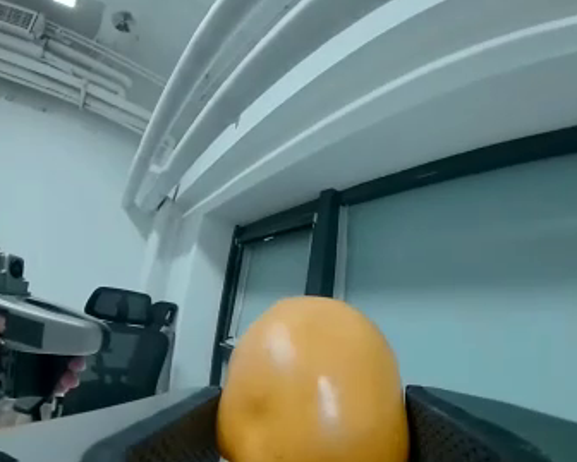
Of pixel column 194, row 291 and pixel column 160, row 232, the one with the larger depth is pixel column 160, row 232.
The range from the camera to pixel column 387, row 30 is 0.69m.
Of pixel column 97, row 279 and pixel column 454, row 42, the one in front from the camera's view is pixel column 454, row 42.
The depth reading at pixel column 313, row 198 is 1.37m.
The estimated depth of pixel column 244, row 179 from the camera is 1.48m.
